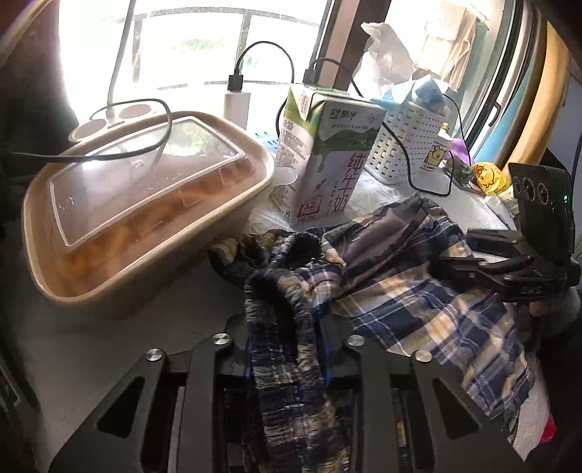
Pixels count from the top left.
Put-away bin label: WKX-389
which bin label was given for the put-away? The put-away bin label is WKX-389.
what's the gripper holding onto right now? a plaid cloth
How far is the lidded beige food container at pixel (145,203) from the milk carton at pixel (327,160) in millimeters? 120 millimeters.
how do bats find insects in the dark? Most insect-eating bats use echolocation, making high-pitched calls and listening for the echoes.
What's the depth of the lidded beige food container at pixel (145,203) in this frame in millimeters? 91 millimeters.
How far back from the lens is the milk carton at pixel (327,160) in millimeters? 150 millimeters.
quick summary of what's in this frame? A black gripper holds a bunched-up blue plaid cloth over a table by a window, with a drink carton, a beige plastic container, a white basket and some cables behind it.
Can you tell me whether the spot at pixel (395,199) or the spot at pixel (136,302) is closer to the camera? The spot at pixel (136,302).
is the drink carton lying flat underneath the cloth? no, it's upright behind the cloth
